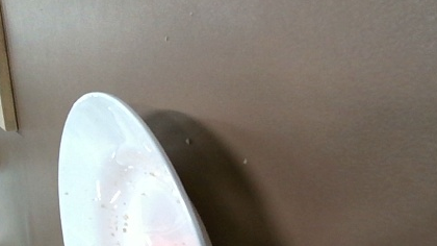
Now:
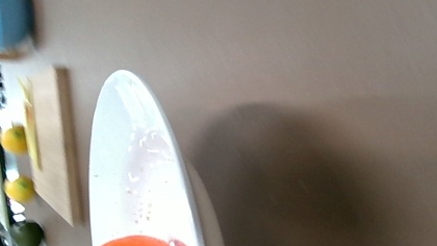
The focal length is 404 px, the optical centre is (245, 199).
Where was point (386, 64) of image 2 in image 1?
out of view
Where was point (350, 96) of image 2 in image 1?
out of view
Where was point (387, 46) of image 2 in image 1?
out of view
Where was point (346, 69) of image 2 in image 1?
out of view
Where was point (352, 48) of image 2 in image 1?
out of view
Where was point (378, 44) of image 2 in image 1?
out of view
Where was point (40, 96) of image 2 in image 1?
out of view
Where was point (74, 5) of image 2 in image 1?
out of view
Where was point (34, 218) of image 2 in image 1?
out of view
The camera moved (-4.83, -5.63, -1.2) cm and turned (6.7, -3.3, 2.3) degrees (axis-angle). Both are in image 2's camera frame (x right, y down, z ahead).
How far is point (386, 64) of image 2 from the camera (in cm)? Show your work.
Same point in image 1: out of view, so can't triangulate
Estimated depth ≈ 15.9 cm
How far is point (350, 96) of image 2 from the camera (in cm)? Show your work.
Same point in image 1: out of view, so can't triangulate
Estimated depth ≈ 17.6 cm
